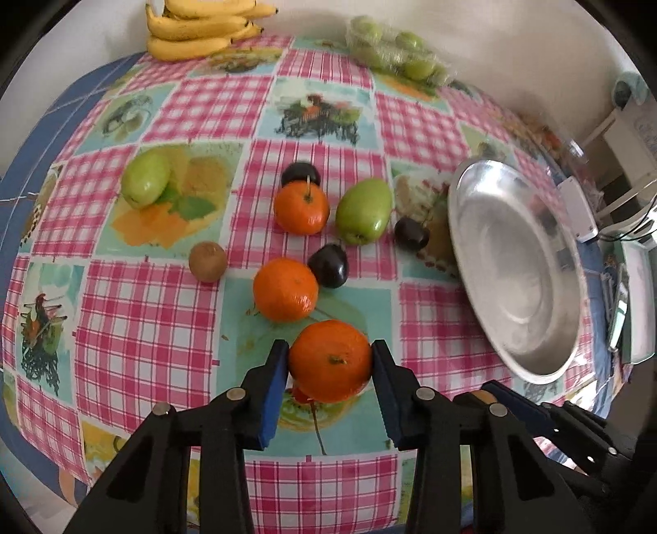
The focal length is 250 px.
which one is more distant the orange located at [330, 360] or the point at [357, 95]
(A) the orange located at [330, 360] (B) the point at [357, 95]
B

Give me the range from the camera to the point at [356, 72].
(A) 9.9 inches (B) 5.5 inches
A

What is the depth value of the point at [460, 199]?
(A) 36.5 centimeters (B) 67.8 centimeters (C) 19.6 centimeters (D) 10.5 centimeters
C

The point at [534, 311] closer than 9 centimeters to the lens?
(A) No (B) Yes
A

